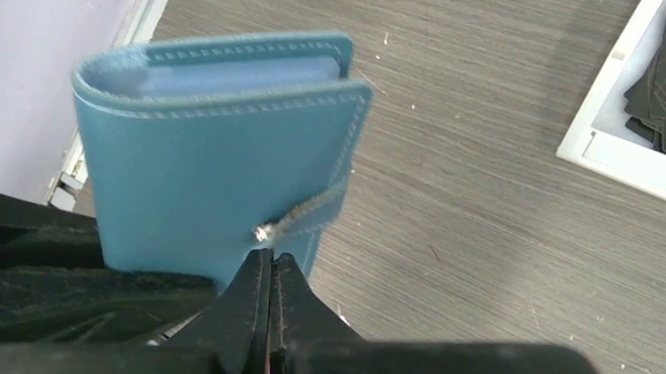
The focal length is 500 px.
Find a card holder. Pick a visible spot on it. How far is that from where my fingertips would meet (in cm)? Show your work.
Where the fingertips would meet: at (268, 264), depth ≈ 14.9 cm
Card holder: at (222, 117), depth ≈ 12.0 cm
Ahead = object depth - fingertip depth = 12.0 - 14.9 = -2.9 cm
Right of the fingertips ≈ -1.1 cm
Down from the fingertips ≈ -3.9 cm
Straight-line distance = √(ahead² + right² + down²) = √((-2.9)² + (-1.1)² + (-3.9)²) = 5.0 cm
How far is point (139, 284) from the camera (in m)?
0.159
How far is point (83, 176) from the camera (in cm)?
55.8
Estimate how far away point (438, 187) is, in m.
0.399
